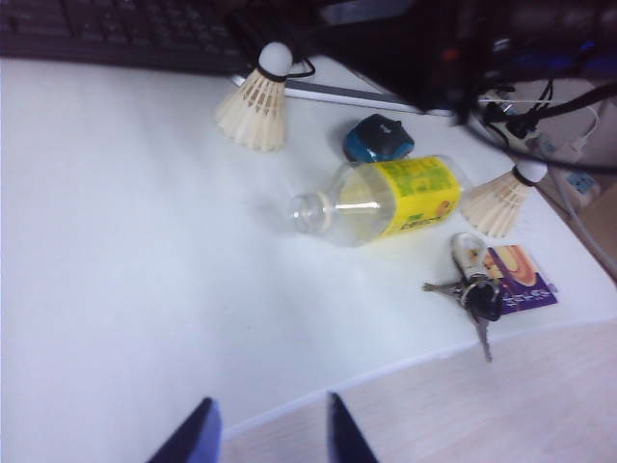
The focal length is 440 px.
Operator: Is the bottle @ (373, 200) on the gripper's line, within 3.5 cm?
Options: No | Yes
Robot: No
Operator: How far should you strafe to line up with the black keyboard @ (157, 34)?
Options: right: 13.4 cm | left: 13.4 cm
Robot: left: 13.4 cm
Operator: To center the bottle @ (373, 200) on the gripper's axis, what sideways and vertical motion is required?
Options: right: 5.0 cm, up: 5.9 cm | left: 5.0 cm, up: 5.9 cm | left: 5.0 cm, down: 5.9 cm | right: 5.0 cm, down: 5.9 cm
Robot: right: 5.0 cm, down: 5.9 cm
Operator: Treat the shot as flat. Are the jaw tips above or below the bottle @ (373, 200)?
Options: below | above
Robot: below
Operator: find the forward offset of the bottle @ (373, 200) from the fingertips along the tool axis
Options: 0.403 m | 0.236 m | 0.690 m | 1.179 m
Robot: 0.236 m
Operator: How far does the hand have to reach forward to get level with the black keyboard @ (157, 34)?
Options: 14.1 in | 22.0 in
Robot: 14.1 in
